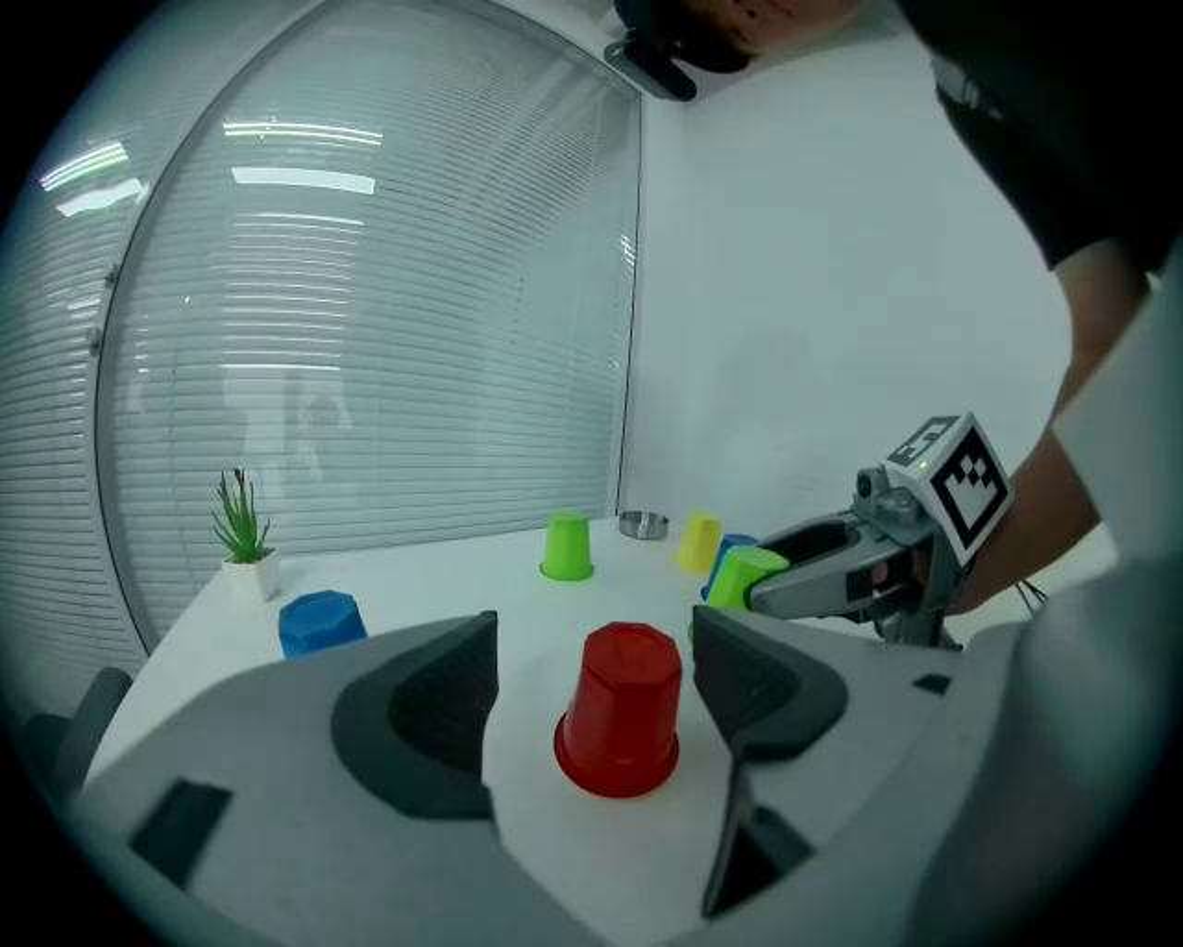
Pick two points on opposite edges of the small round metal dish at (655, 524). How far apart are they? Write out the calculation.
Real size ≈ 9.4 cm
Opposite edges: (620, 525), (668, 525)
Apparent size = 668 − 620 = 48 px
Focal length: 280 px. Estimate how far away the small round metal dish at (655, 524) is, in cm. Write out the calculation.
Distance = focal length × real size ÷ apparent size = 280 × 9.4 ÷ 48 = 54.8 cm
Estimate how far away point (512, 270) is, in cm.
48.0
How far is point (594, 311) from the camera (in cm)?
62.7
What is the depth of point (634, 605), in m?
0.30
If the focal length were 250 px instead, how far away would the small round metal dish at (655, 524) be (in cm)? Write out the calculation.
Distance = focal length × real size ÷ apparent size = 250 × 9.4 ÷ 48 = 49.0 cm
